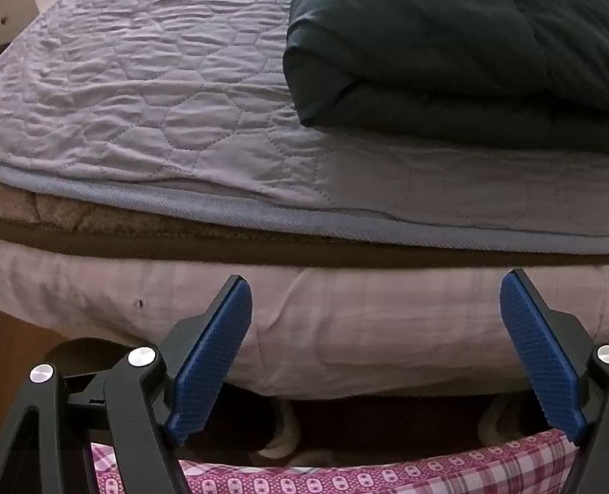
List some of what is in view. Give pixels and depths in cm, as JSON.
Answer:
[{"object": "bed", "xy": [317, 334], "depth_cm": 21.1}, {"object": "grey bedspread", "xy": [140, 42], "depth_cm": 29.7}, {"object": "dark quilted jacket", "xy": [463, 16], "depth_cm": 15.2}]

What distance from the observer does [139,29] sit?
31.3 centimetres

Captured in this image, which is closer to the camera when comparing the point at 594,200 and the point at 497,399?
the point at 594,200

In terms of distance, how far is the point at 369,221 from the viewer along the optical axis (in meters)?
0.206

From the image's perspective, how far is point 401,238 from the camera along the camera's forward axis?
202 mm

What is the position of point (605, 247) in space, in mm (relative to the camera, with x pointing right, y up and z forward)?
(184, -8, 189)

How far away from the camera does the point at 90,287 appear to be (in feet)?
0.736

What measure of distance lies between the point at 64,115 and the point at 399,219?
268 mm

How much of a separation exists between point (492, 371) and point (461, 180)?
12.4 cm

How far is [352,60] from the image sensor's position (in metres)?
0.176

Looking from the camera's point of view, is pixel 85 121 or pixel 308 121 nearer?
pixel 308 121

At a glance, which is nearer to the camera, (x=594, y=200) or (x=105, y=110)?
(x=594, y=200)

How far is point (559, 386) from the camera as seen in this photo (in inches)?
2.73

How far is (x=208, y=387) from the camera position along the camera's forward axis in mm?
90

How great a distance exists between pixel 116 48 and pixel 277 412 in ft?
1.754

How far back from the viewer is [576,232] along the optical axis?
19.3cm

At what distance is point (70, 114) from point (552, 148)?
0.360 meters

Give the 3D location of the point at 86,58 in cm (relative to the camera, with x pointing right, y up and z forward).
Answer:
(-21.8, 16.3, 29.6)
